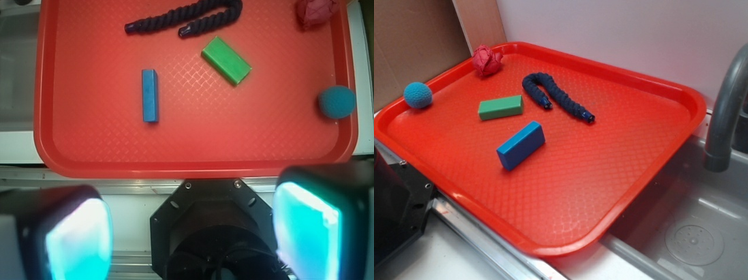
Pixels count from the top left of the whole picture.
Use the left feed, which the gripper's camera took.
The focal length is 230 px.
Based on the photo, the length of the green block located at (226, 59) is estimated at 61 millimeters.
The distance separating the teal ball located at (336, 102) and the blue block located at (150, 95) is roughly 224 millimeters.
Measured from the camera, the red paper located at (316, 8) is 267 millimeters away.
